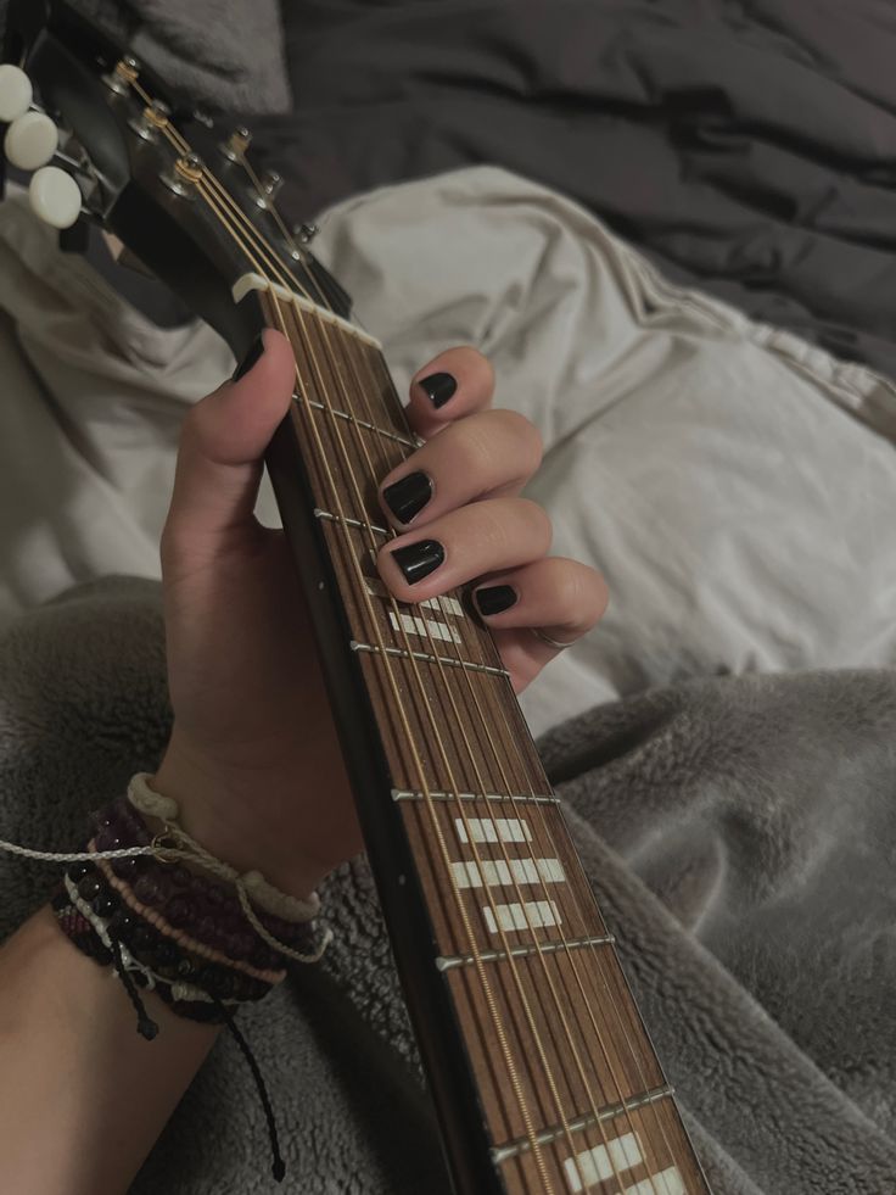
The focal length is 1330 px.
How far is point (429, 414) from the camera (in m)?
0.386
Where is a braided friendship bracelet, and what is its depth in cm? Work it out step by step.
Location: (211, 863)
Edge pixels: (128, 787), (313, 919)
Size in the image = sqrt((313 - 128)**2 + (919 - 787)**2) = 227 px
Physical size ~ 6.1 cm
Depth = focal length * physical size / size in the image = 1330 * 6.1 / 227 = 35.7 cm
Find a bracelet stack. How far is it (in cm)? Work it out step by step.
Location: (179, 915)
Edge pixels: (87, 852), (281, 978)
Size in the image = sqrt((281 - 87)**2 + (978 - 852)**2) = 231 px
Physical size ~ 6.1 cm
Depth = focal length * physical size / size in the image = 1330 * 6.1 / 231 = 35.1 cm
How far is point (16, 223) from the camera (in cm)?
46.5
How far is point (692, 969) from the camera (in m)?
0.379
